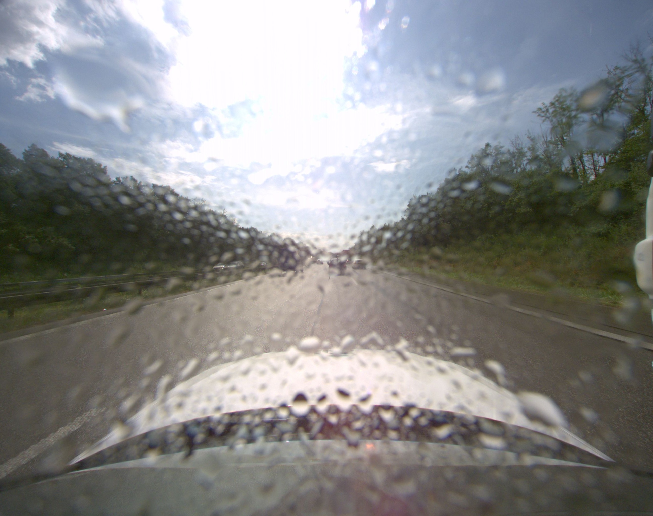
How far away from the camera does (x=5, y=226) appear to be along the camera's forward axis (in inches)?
1064

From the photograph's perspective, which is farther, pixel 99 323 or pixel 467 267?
pixel 467 267

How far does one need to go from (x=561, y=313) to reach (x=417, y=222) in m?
38.7

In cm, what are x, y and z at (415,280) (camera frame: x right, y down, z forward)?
(542, 153, 1563)

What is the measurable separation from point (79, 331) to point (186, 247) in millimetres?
63485

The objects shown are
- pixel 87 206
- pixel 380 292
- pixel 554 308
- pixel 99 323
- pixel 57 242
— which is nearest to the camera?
pixel 99 323

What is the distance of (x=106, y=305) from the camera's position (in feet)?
26.2

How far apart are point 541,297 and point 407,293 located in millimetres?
4681

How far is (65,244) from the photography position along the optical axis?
97.8 ft

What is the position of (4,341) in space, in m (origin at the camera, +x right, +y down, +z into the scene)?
(-6.47, 1.66, 4.84)

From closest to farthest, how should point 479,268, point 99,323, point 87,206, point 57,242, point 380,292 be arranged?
point 99,323 < point 380,292 < point 479,268 < point 57,242 < point 87,206

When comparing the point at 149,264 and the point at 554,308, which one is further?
the point at 149,264

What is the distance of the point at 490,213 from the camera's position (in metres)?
26.5

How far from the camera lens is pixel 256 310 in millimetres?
7345

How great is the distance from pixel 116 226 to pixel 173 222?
1704 cm

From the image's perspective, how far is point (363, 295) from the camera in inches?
392

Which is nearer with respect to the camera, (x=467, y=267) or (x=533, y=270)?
(x=533, y=270)

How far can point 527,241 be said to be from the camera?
17.9 metres

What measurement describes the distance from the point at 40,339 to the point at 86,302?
4420mm

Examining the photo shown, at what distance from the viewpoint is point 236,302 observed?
28.6ft

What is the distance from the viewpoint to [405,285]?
13.1m

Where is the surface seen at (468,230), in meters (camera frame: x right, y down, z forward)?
(16.57, -3.07, 29.35)

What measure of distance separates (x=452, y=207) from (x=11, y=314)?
3434cm
